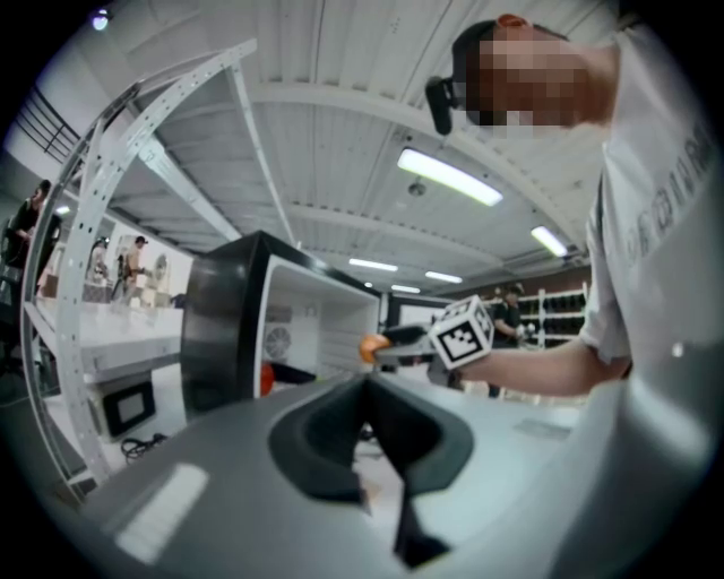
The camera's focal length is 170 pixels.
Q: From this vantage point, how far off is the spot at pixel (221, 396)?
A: 15.2 centimeters
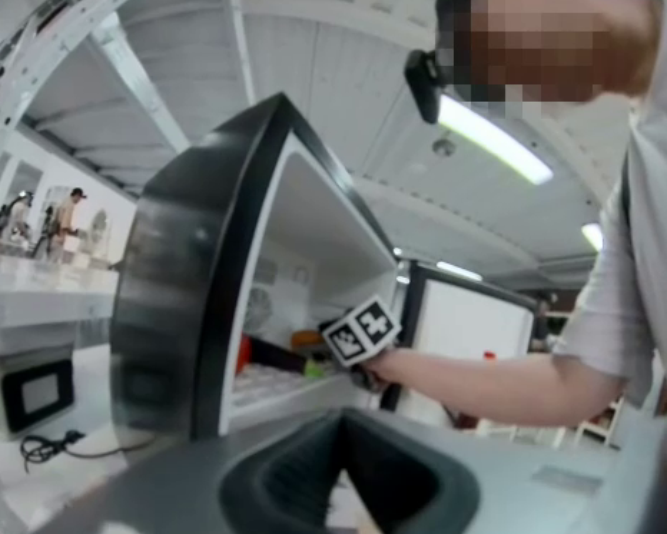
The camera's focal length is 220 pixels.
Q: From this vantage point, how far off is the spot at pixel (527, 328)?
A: 44.2 centimeters
